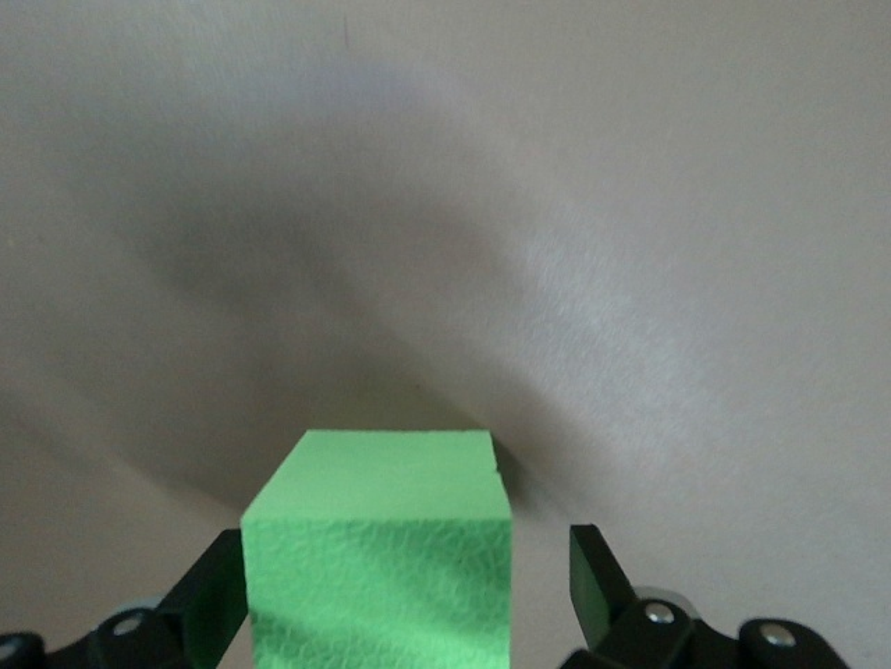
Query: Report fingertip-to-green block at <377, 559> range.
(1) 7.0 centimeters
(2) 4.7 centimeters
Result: (2)
